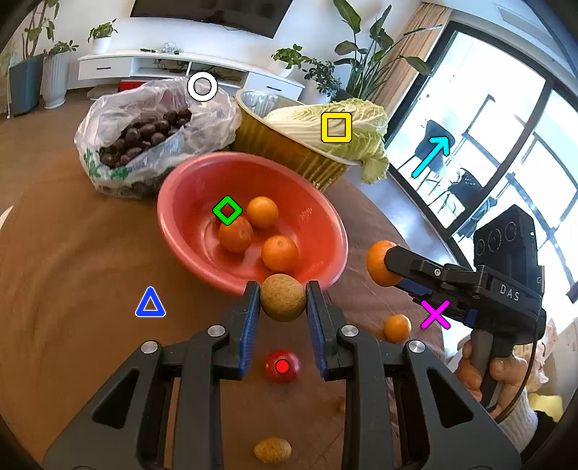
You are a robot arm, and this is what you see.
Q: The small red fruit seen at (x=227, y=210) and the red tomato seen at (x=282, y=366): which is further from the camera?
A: The small red fruit
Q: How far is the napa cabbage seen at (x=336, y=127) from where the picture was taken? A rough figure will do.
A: 29 cm
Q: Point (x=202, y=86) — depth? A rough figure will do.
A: 28 cm
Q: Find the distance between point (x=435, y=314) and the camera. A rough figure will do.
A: 30 cm
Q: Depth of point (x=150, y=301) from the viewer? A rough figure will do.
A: 16 cm
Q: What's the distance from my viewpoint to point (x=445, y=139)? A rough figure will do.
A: 194 cm
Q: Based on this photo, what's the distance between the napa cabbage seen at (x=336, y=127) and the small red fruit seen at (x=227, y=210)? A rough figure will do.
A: 20 cm
